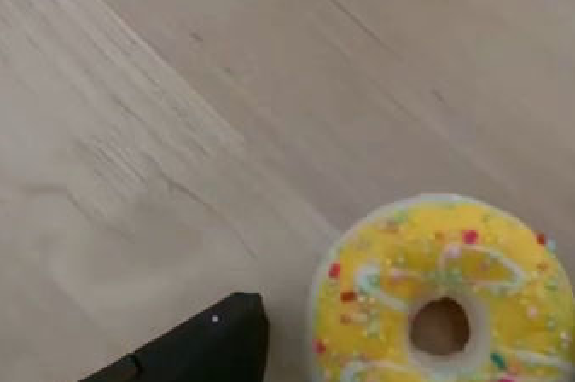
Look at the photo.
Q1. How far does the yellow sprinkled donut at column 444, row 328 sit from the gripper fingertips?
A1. 0.6 inches

